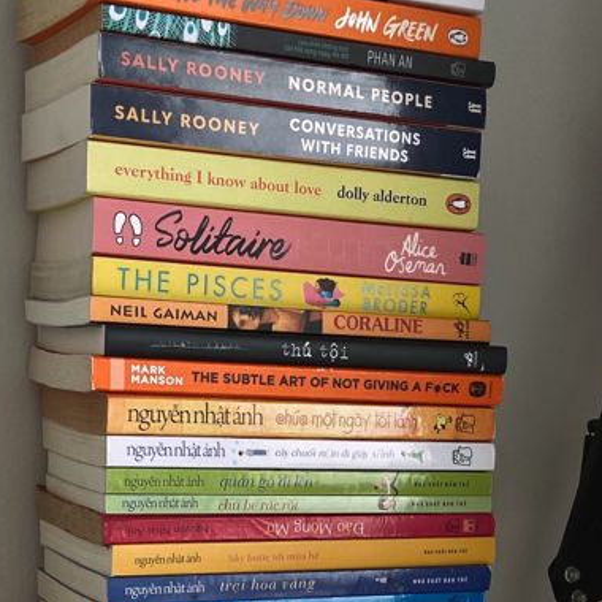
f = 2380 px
Q1. Please estimate the real-world length of the orange paperback book at (260, 379), taking its longest visible dimension.
A. 2.0 inches B. 4.0 inches C. 15.6 inches D. 7.9 inches
A1. D

Q2. Tell me the actual length of the yellow book at (247, 186).
A. 7.5 inches B. 14.9 inches
A2. A

Q3. how far is the orange paperback book at (260, 379) from the yellow book at (247, 186) in real life
A. 3.2 inches B. 0.4 inches C. 1.6 inches D. 0.8 inches
A3. A

